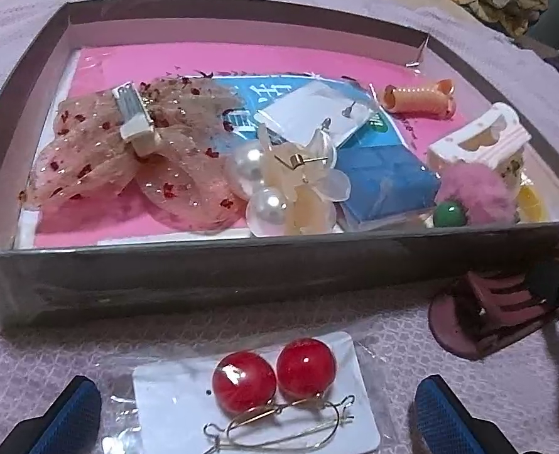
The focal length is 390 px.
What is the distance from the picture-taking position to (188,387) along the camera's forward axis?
0.318 ft

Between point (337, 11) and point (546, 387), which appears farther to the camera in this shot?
point (337, 11)

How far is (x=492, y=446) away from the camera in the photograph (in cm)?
6.8

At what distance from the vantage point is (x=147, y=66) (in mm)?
223

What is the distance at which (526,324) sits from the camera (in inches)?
5.71

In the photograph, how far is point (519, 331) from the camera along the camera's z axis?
0.144m

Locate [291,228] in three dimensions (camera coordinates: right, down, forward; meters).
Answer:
(0.004, 0.000, 0.131)

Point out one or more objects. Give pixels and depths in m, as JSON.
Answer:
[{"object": "orange curler", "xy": [420, 99], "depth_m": 0.241}, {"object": "tray", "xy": [194, 278], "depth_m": 0.103}, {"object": "sequined bow clip", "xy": [131, 159], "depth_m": 0.129}, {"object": "blue packet", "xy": [382, 178], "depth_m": 0.145}, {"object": "pink pompom", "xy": [477, 193], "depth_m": 0.148}]

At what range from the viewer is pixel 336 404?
0.106 m

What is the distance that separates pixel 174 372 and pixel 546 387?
6.13 inches

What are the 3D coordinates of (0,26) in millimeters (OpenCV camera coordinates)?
(-226, -180, 231)

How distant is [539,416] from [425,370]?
0.211 feet

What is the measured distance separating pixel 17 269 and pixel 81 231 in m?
0.049

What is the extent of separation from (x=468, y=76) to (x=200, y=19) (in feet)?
0.699

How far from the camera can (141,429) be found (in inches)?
3.42

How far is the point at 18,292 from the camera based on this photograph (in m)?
0.088

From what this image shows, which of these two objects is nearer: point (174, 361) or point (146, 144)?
point (174, 361)

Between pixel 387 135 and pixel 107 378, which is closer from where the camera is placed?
pixel 107 378
